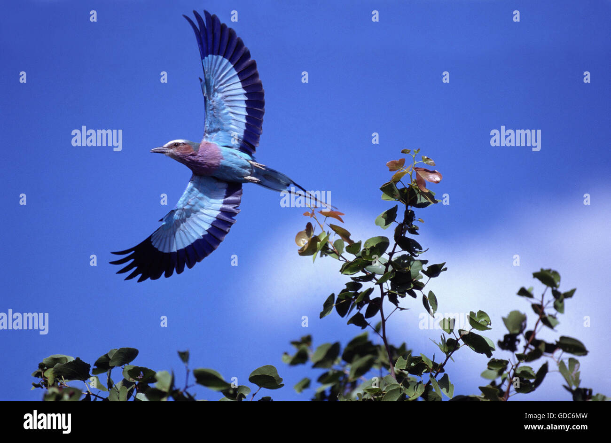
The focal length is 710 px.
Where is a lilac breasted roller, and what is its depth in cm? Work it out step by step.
Pixel: (211, 159)
Endpoints: (176, 273), (240, 38)
Size in the image = sqrt((240 - 176)**2 + (273 - 38)**2) = 244 px
True size ~ 45.0 cm
Distance = focal length * true size / size in the image = 710 * 45.0 / 244 = 130.9 cm
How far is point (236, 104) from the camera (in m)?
1.326
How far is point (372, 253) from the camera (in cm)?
84.9
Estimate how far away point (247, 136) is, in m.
1.317
